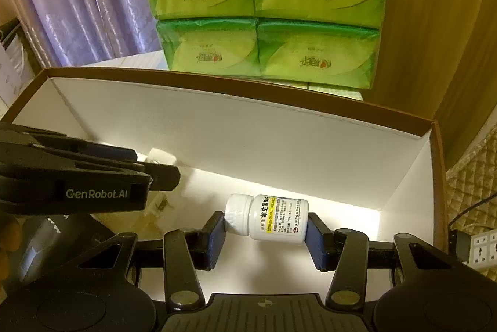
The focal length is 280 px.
Which object has the greater depth, the white plastic pill bottle or the brown-rimmed white cardboard box at <366, 166>? Use a full sentence.
Of the white plastic pill bottle and the brown-rimmed white cardboard box at <366, 166>, the one with the larger depth is the brown-rimmed white cardboard box.
Length of the white plastic pill bottle (longest side)? No need to be exact. Use a full sentence.
From one end to the other, the white plastic pill bottle is roughly 4 centimetres.
How wide should I open the fingers to get around the white plastic pill bottle? No need to be exact. Use a full sentence.
The span of the white plastic pill bottle from edge to edge is 2 centimetres.
